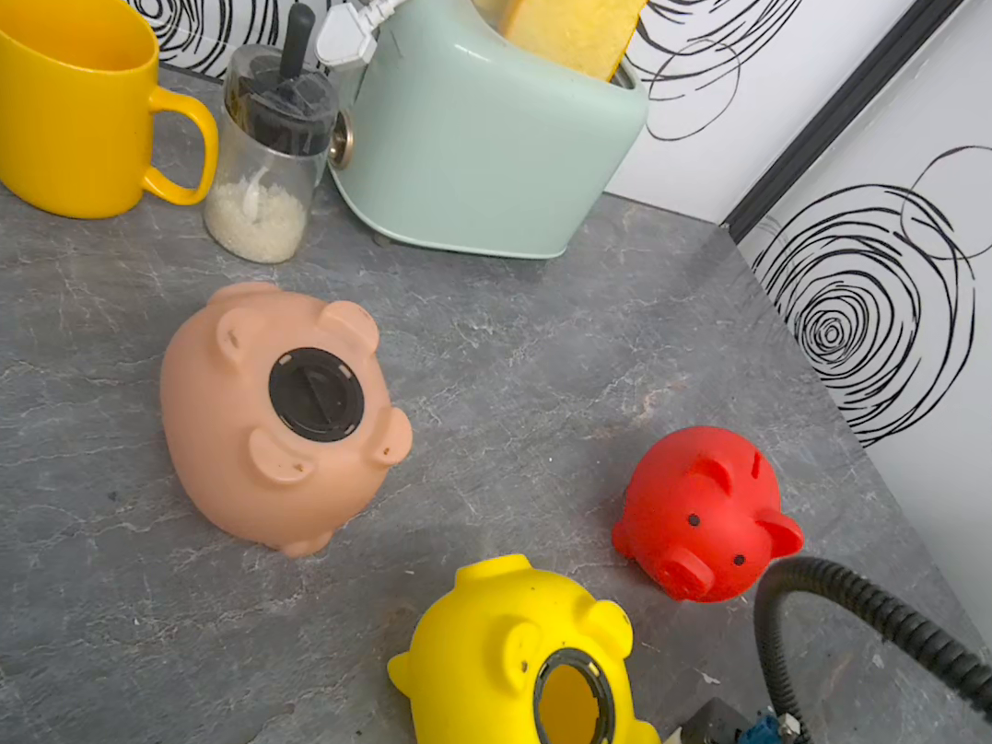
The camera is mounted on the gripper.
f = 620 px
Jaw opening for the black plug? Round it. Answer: 2 inches
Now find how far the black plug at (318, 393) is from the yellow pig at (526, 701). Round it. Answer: 6 inches
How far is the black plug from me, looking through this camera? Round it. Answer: 11 inches
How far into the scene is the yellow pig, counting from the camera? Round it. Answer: 10 inches
